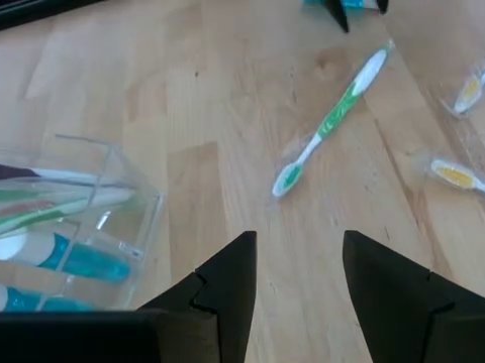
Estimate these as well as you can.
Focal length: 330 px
fingertip plane to the green-and-white toothbrush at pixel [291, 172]: 147 millimeters
